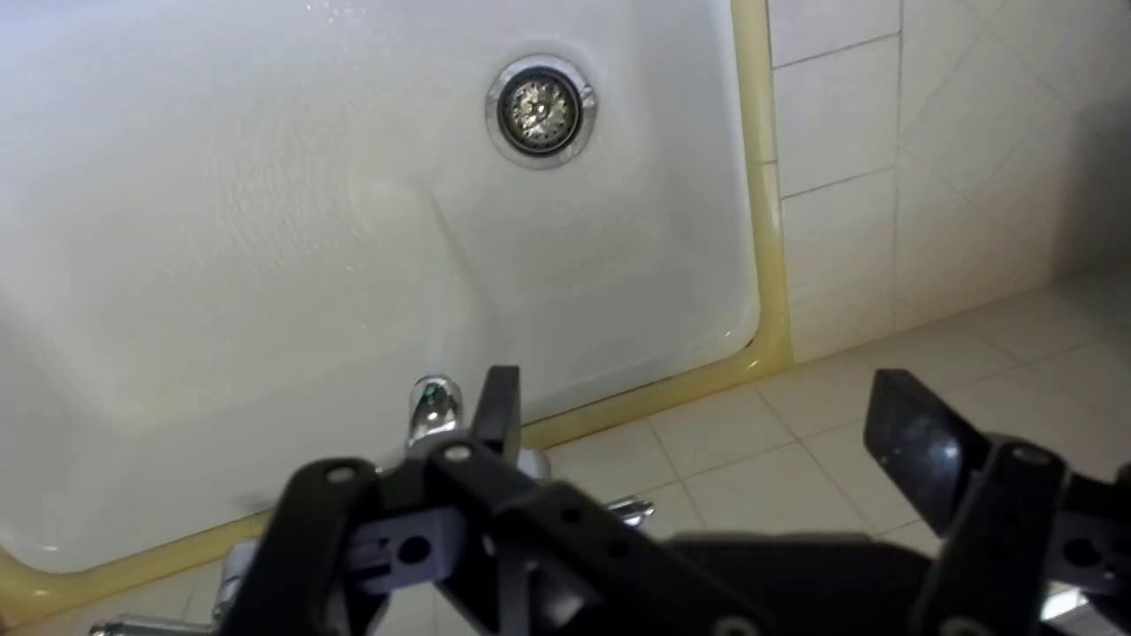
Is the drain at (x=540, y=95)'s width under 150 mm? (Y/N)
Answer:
Y
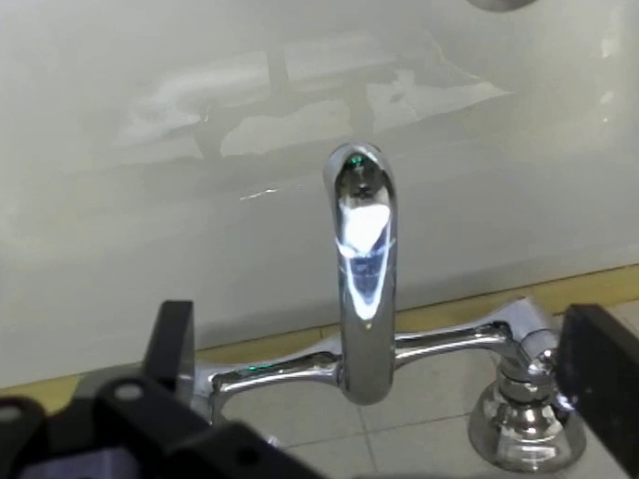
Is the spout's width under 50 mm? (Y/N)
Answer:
Y
